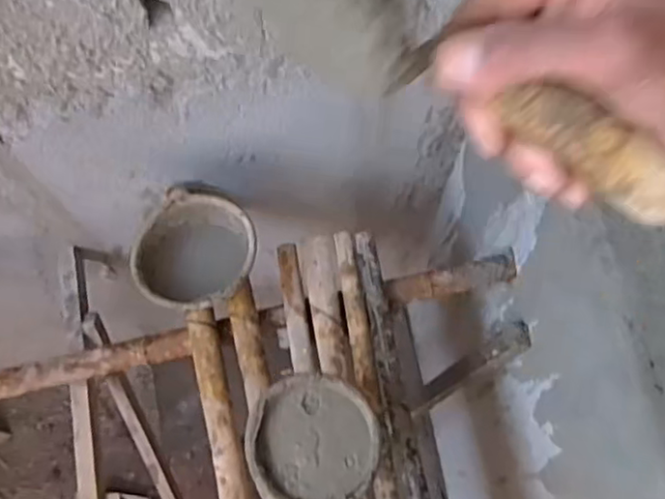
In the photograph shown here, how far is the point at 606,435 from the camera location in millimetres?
1232

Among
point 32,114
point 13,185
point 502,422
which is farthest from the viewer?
point 502,422

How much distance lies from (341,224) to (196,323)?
0.740 meters

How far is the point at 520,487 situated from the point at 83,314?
129.5cm

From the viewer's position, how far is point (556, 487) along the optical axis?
159.5 cm

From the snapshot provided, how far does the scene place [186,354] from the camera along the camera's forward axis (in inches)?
62.02

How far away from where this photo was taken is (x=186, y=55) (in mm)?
1236

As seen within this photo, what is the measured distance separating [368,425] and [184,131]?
2.384ft

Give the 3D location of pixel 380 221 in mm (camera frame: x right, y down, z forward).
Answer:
(157, -90, 2148)

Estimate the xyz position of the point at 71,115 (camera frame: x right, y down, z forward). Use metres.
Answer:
(-0.516, -0.264, 1.294)

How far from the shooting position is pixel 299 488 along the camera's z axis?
4.098 feet

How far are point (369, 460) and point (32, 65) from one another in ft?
3.115

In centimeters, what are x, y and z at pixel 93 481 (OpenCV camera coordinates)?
(-53.6, 51.9, 146.8)

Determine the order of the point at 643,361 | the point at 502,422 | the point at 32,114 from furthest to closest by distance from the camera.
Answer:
the point at 502,422 → the point at 32,114 → the point at 643,361

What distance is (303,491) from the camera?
125.0 centimetres

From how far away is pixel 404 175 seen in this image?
2062 millimetres

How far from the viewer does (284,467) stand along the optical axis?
4.130 feet

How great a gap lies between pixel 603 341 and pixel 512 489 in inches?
37.19

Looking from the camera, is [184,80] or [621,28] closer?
[621,28]

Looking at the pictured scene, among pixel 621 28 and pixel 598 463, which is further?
pixel 598 463

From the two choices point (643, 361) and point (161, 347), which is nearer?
point (643, 361)

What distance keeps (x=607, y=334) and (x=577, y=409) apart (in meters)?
0.281

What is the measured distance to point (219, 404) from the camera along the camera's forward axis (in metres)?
1.436
